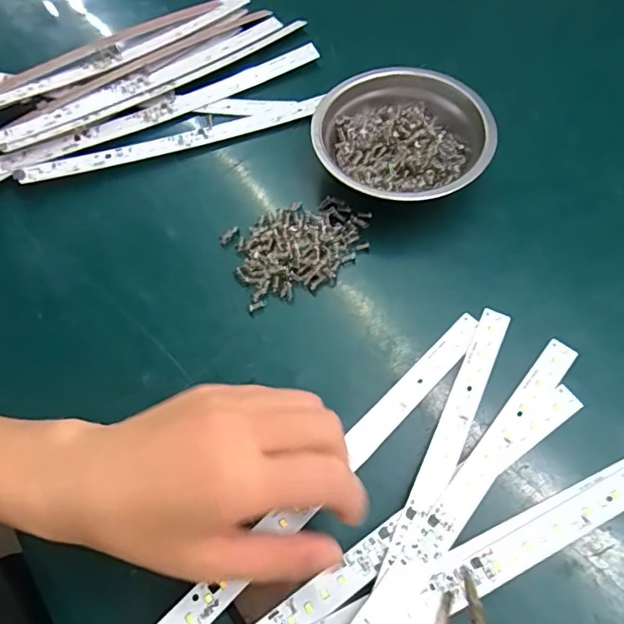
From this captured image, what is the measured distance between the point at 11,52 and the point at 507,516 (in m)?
0.590

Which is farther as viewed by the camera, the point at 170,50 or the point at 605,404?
the point at 170,50

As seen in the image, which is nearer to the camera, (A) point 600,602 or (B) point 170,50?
(A) point 600,602

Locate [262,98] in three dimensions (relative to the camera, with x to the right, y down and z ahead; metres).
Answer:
(-0.044, -0.188, 0.448)

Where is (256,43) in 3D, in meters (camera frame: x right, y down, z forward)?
(-0.052, -0.249, 0.473)

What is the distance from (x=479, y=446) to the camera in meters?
0.289

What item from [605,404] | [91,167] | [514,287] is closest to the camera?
[605,404]

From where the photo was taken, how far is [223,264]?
367 mm

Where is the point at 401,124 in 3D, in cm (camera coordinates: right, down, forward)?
(6.8, -14.4, 38.9)

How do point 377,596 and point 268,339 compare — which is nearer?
point 377,596

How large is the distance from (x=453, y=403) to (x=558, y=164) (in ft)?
0.684

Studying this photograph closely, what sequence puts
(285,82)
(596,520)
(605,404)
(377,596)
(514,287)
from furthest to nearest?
(285,82), (514,287), (605,404), (596,520), (377,596)

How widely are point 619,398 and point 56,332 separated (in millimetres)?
365

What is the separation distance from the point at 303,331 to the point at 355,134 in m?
0.161

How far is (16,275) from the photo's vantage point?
37.6 cm

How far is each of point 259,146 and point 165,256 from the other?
0.124 m

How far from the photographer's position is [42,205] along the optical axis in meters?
0.399

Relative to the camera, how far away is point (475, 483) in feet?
0.911

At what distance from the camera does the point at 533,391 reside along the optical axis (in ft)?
1.009

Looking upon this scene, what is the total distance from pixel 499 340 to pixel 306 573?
0.188 metres

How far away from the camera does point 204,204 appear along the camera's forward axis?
0.391 metres

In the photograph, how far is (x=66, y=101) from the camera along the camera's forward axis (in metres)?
0.444

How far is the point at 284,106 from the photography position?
432 mm
